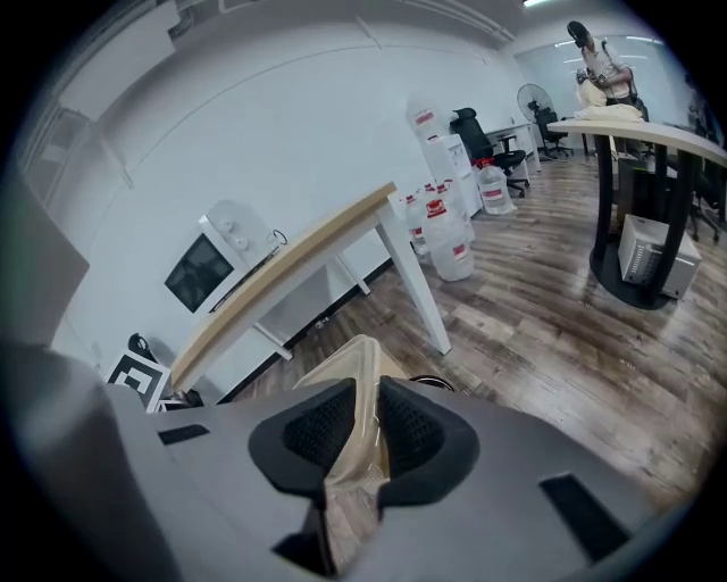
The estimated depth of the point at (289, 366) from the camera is 138 cm.
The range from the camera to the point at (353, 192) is 139 cm.
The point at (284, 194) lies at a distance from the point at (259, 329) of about 112 cm.
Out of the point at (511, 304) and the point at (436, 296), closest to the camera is the point at (511, 304).
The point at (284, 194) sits 118 cm from the camera.
